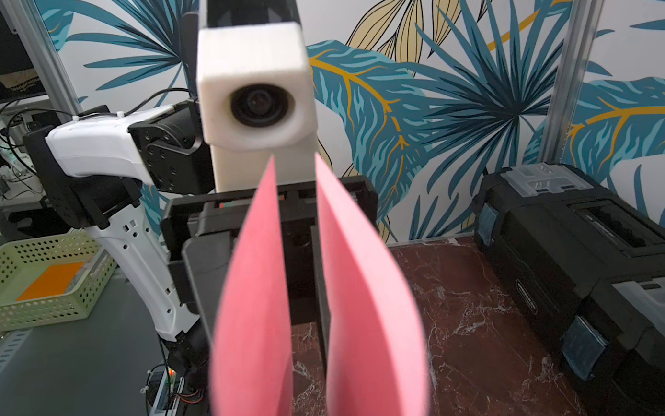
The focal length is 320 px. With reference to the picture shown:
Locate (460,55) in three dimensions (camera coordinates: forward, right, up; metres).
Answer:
(0.632, 0.253, 0.284)

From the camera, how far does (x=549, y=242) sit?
541 mm

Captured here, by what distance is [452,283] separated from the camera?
71.8 cm

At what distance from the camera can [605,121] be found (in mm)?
630

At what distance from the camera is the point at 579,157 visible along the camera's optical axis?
2.320 ft

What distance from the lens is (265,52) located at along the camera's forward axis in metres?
0.082

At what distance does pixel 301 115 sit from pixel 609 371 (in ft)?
1.792

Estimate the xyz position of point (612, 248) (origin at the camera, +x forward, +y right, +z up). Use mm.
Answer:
(509, 410, -53)

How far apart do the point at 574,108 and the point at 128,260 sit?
0.866 meters

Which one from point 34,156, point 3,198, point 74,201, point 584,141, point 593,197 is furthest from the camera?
point 3,198

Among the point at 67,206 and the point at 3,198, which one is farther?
the point at 3,198

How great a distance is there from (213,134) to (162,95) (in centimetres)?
63.8

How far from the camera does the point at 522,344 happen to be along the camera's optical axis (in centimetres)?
60.7

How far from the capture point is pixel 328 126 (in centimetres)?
68.9

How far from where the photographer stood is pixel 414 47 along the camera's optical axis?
24.18 inches

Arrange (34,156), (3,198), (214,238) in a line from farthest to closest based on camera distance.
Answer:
(3,198) > (34,156) > (214,238)

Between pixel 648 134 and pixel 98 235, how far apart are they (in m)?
0.854

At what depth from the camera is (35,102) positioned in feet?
2.271

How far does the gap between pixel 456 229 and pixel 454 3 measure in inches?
20.42

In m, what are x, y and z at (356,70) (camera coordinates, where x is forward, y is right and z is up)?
(0.628, 0.047, 0.258)

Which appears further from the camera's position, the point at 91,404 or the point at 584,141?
the point at 584,141

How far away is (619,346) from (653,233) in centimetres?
21.0

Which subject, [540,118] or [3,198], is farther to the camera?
[3,198]
